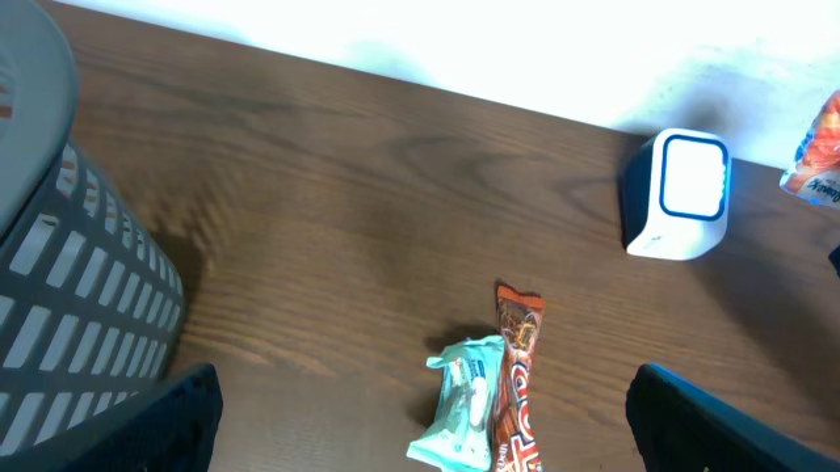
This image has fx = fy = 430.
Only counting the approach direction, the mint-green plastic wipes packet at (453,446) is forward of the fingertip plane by 0.166 meters.
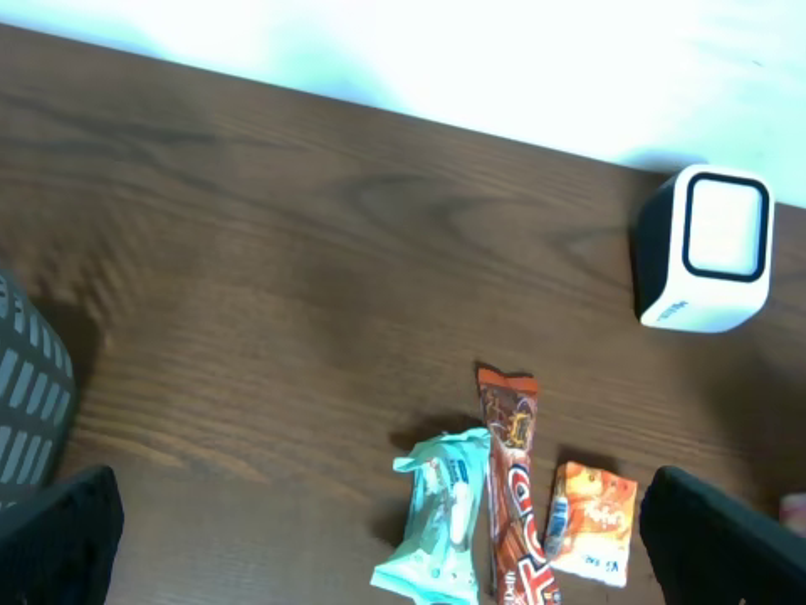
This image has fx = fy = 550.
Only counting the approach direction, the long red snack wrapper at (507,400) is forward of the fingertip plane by 0.283 meters.
